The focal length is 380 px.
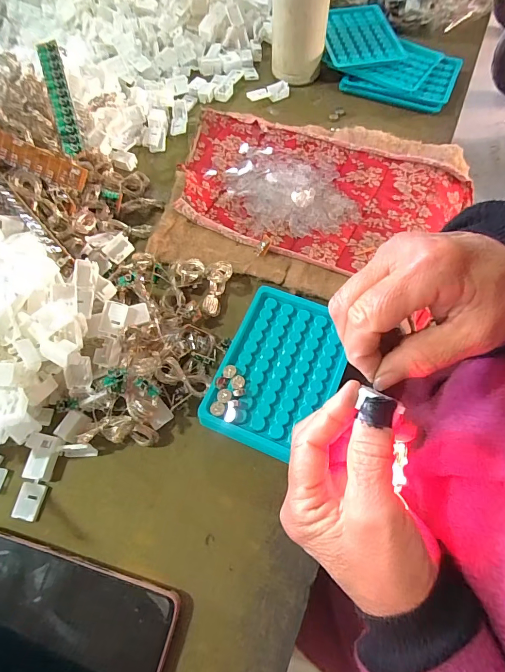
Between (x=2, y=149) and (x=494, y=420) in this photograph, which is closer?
(x=494, y=420)

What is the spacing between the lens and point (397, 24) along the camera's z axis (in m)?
0.536

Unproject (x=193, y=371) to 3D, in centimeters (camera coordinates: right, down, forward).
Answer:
(-5.2, 3.1, 33.1)

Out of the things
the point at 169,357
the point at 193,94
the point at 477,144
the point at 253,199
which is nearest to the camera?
the point at 169,357

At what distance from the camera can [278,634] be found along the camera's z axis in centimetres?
26.0

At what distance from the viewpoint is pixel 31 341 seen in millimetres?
292

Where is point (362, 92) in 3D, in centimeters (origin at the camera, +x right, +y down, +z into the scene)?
(14.2, -31.3, 48.5)

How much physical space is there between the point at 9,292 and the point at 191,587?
26.1cm

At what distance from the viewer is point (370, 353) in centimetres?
21.8

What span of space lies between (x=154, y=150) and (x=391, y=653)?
511mm

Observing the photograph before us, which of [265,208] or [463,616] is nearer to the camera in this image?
[463,616]

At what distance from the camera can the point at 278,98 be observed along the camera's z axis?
0.494 m

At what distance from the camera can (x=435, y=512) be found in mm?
248

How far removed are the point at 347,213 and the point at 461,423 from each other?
240 millimetres

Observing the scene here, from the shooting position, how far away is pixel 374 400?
0.215 meters

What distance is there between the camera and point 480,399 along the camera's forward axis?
0.261 m

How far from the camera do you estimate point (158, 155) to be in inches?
18.41

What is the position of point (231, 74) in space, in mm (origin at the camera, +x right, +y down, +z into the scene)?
(-29, -356, 513)

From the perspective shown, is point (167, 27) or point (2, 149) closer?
point (2, 149)

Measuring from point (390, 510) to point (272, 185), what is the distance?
346 mm

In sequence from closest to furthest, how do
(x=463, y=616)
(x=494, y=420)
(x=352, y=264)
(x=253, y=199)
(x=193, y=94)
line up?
(x=463, y=616) < (x=494, y=420) < (x=352, y=264) < (x=253, y=199) < (x=193, y=94)

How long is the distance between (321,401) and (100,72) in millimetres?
482

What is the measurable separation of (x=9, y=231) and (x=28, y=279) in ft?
0.223
